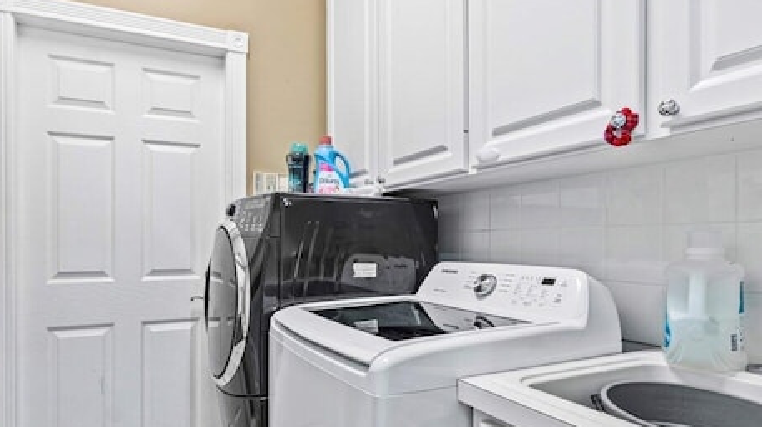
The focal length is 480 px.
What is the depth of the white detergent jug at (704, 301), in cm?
98.4
